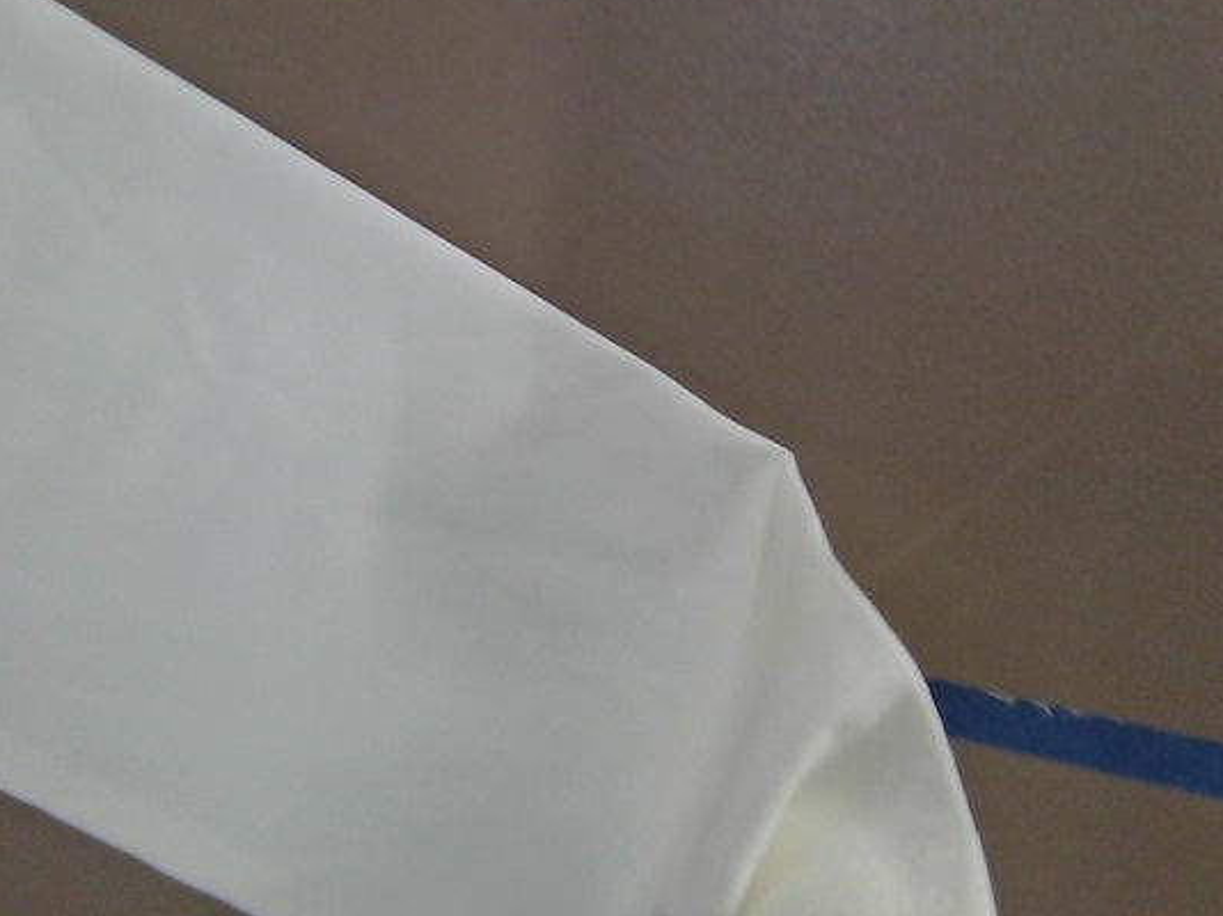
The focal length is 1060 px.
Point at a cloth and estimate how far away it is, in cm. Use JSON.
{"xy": [314, 569], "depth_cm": 20.5}
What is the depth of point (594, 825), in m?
0.198
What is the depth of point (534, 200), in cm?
20.3
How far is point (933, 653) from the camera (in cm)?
19.7
